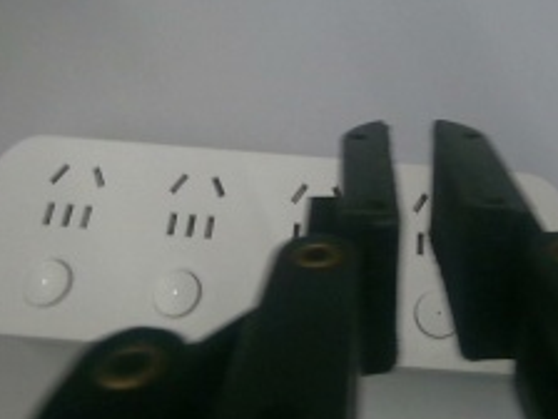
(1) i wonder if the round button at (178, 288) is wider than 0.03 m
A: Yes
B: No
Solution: B
